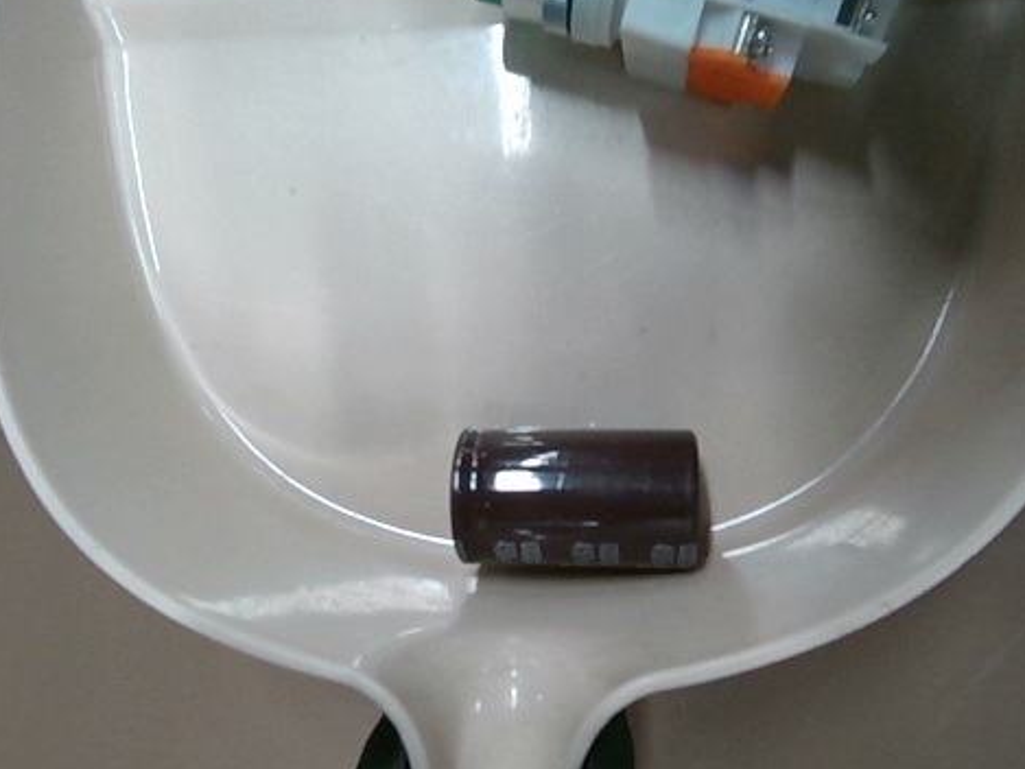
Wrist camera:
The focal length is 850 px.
In real life, the dark maroon cylinder at pixel <578, 501> is about 5.4 centimeters long.
A grasp on the dark maroon cylinder at pixel <578, 501> requires a jaw opening of about 3.0 centimeters.
The camera sees the dark maroon cylinder at pixel <578, 501> at a depth of 18.1 centimeters.
